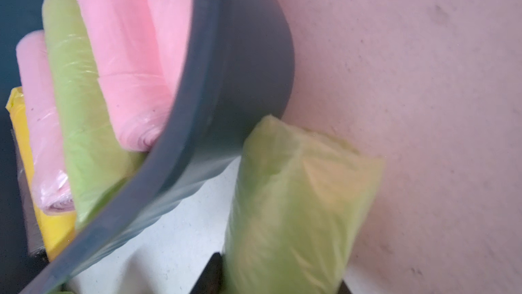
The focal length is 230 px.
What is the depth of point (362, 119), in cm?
9.7
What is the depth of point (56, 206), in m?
0.155
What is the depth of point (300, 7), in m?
0.110
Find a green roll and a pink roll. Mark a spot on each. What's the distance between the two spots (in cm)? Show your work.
Green roll: pixel (101, 166), depth ≈ 12.7 cm
Pink roll: pixel (49, 187), depth ≈ 15.1 cm
Offset in the image plane ≈ 5.4 cm
Depth offset = 15.1 - 12.7 = 2.4 cm
Straight-line distance = √(offset in the image plane² + depth offset²) = √(5.4² + 2.4²) = 5.9 cm
